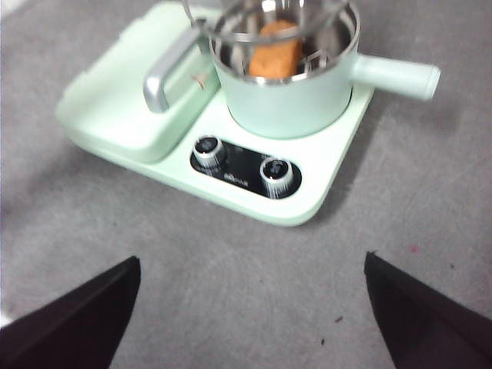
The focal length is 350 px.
gripper translation to the pot at [288, 92] (millimeters; count right and up and forward as positive): 35, 33, 241
remaining end effector advance to the potato at [276, 50] (millimeters): 283
the potato at [276, 50] left-right offset from the gripper axis (millimeters; positive means right): 25
hand-cam up/down offset from the tool axis to the potato at [276, 50] (millimeters; positive means up): 70
